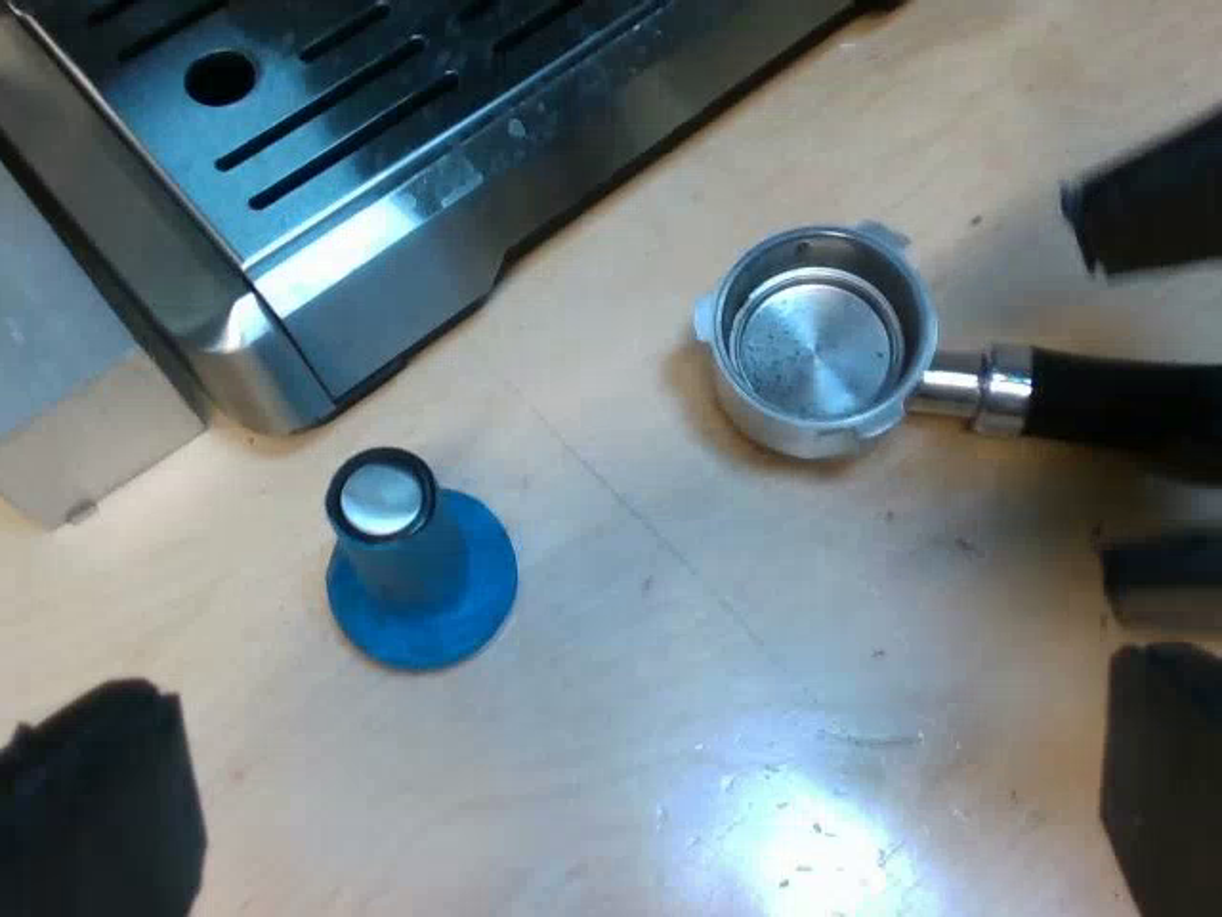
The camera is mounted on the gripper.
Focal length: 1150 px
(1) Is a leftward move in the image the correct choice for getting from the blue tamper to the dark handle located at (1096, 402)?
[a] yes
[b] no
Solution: b
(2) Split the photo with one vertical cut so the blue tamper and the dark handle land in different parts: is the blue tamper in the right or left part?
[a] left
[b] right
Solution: a
